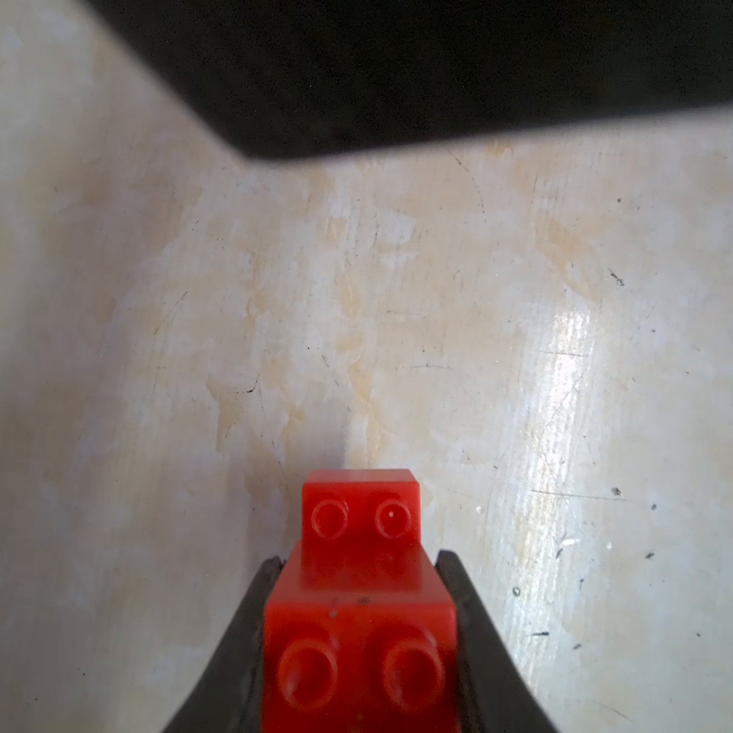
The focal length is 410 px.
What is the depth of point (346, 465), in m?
0.166
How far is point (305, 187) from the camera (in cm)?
17.6
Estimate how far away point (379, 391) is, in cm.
16.8
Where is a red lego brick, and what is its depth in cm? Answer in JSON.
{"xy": [360, 609], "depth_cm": 6.8}
